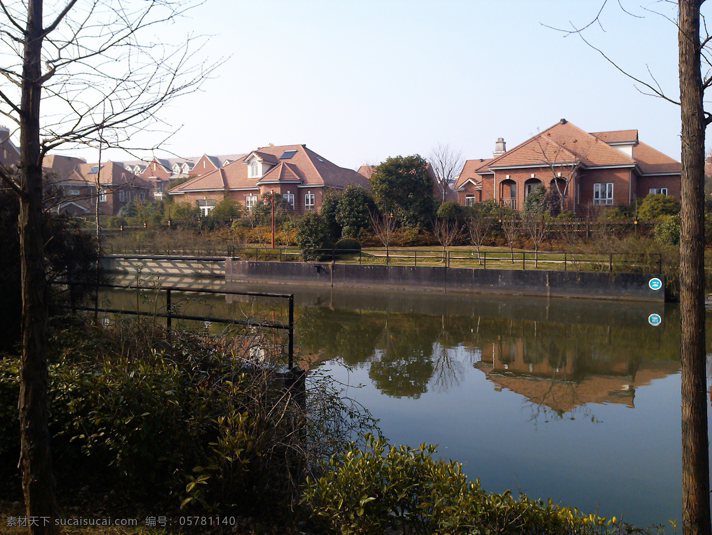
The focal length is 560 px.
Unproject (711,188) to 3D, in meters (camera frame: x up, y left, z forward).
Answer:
(5.55, -25.07, 39.59)

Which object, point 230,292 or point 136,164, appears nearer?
point 230,292

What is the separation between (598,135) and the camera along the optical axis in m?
39.4

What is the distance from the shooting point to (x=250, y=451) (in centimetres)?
393

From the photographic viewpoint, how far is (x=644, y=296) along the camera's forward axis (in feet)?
64.2

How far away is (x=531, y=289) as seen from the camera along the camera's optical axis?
2159cm

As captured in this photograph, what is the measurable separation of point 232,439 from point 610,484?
13.1ft

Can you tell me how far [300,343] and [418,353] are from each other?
8.20 ft

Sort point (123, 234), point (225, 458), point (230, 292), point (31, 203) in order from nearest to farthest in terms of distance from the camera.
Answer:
1. point (31, 203)
2. point (225, 458)
3. point (230, 292)
4. point (123, 234)

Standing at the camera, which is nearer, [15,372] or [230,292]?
[15,372]

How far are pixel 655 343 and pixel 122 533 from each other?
1266 centimetres

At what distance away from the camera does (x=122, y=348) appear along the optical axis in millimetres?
4770

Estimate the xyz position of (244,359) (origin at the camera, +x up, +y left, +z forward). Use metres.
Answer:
(-0.81, 0.99, 4.97)

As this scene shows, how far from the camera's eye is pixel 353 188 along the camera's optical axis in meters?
35.5

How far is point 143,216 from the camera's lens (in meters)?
43.7

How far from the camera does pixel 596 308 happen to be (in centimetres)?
1878

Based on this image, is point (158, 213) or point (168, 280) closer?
point (168, 280)

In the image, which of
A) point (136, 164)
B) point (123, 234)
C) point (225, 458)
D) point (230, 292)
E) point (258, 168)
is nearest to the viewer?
point (225, 458)

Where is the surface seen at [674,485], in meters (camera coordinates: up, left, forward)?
(-2.18, -3.18, 5.60)

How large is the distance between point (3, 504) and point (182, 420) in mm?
1255

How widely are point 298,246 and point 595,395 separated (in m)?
23.2

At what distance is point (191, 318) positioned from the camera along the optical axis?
5527 mm

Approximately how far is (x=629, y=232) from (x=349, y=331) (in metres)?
18.6
